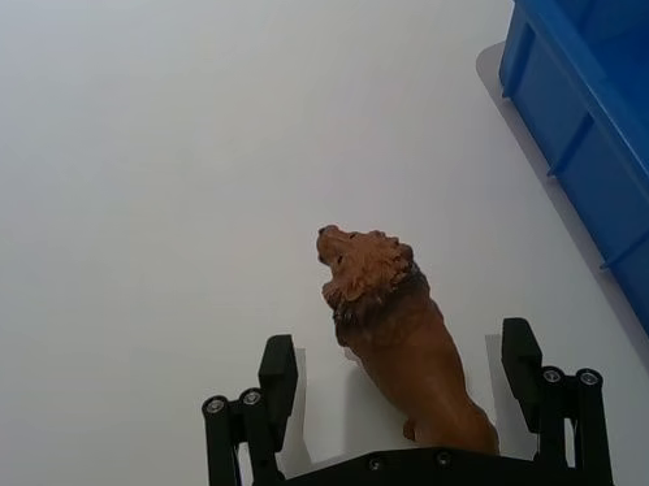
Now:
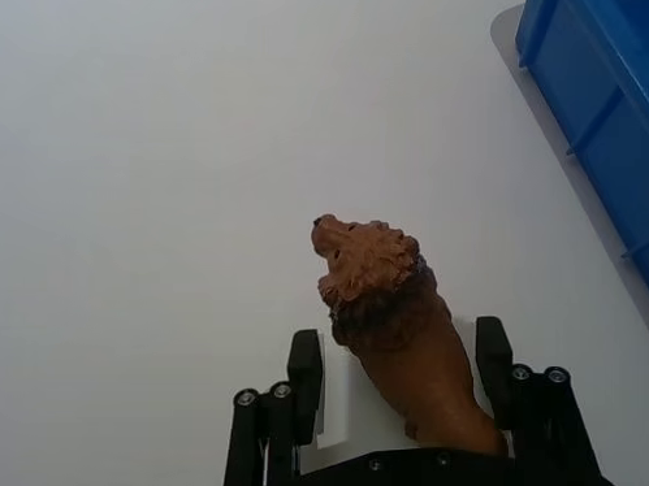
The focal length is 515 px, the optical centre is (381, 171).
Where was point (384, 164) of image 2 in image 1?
[380, 186]
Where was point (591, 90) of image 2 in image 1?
[566, 116]
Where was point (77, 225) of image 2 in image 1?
[94, 246]
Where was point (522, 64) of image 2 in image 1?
[504, 95]
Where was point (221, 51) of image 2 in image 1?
[229, 85]
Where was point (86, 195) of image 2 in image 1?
[103, 218]
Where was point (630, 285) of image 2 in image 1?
[608, 294]
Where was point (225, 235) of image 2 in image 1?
[233, 254]
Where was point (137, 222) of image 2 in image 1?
[150, 243]
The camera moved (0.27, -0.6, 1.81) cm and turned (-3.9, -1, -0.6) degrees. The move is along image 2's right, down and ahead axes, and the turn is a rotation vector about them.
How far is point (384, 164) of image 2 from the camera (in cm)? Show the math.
In image 1: (380, 186)
Lens distortion: small
With the camera's turn undone = (380, 186) rotated by (3.9, 1, 0.6) degrees = (389, 151)
Parallax in y = 151 - 164 = -13 px
Pixels from centre = 151 - 171 = -20 px
Depth = (focal length * move down - pixels from centre * move ahead) / parallax = (515 * (-0.6) - (-20) * 1.81) / (-13) = (-309 - (-36.2)) / (-13) = -272.8 / (-13) = 21.0 cm
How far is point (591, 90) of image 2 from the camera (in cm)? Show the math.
In image 1: (566, 116)
Lens distortion: small
With the camera's turn undone = (566, 116) rotated by (3.9, 1, 0.6) degrees = (579, 82)
Parallax in x = 579 - 591 = -12 px
Pixels from centre = 579 - 381 = 198 px
Depth = (focal length * move right - pixels from centre * move ahead) / parallax = (515 * 0.27 - 198 * 1.81) / (-12) = (139.05 - 358.38) / (-12) = -219.33 / (-12) = 18.3 cm
